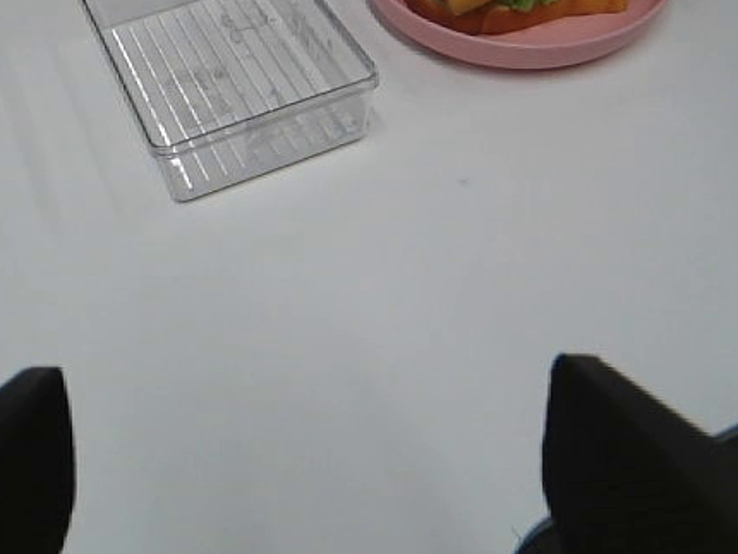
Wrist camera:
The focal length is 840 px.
Operator: Point (575, 302) vs point (572, 76): is the first one nearer the camera?
Robot: yep
Operator: Distance from camera to point (314, 0) minus distance to point (167, 395): what is it? I need it in cm. A rough figure will do. Just the number.
Robot: 10
Operator: I want to know how far point (486, 403) is from the camera. I need it in cm. A rough figure will do. Just the number.
Robot: 40
Operator: How far away from the viewer does point (644, 294) sit? I need it in cm. A rough figure will do. Just the number.
Robot: 44
Operator: please estimate depth for point (651, 306)
I need it in cm. A rough figure will do. Just the number.
Robot: 43
Operator: distance from point (486, 403) to point (572, 76)? I need it in cm. A rough figure will do. Just the number.
Robot: 24
